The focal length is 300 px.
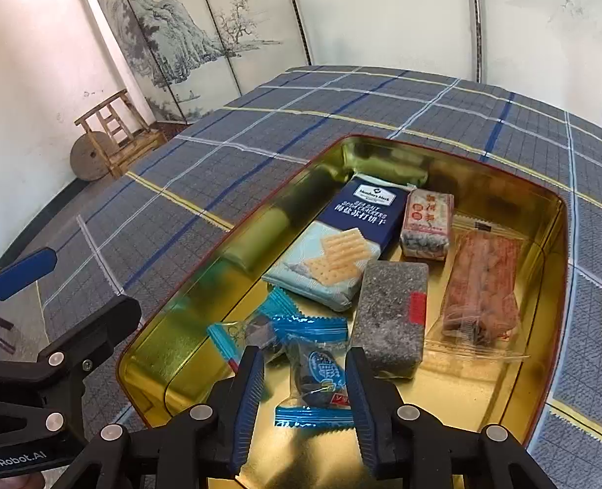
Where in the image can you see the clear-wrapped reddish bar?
[483, 287]

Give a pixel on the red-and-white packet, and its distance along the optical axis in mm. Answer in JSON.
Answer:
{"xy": [427, 223], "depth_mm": 182}

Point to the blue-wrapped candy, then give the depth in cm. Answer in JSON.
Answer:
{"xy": [318, 378], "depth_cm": 12.9}

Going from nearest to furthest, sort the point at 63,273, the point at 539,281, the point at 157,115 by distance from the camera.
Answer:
1. the point at 539,281
2. the point at 63,273
3. the point at 157,115

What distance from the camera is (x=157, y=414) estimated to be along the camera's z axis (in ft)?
0.408

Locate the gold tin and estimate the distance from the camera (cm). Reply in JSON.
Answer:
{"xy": [559, 258], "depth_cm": 12.3}

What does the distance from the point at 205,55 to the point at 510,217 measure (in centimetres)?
139.5

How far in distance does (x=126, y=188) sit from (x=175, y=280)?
0.833 ft

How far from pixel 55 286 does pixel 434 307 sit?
397mm

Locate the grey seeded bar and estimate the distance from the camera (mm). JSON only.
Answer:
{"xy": [392, 317], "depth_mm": 141}

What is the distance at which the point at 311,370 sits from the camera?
0.429 ft

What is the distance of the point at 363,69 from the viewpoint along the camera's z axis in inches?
21.71

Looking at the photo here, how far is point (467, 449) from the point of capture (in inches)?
2.26

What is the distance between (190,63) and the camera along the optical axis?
120.6 cm

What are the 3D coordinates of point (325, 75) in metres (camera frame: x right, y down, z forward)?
(0.049, -0.348, 0.551)

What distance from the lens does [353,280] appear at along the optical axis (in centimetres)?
17.5

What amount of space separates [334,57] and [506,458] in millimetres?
925

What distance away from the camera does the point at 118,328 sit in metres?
0.108

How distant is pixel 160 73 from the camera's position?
1354 millimetres

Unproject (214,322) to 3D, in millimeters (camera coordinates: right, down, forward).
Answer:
(-57, 50, 187)

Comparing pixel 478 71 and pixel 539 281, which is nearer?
pixel 539 281

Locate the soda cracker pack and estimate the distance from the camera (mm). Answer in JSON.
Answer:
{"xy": [340, 248], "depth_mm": 193}

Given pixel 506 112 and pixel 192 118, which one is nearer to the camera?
pixel 506 112
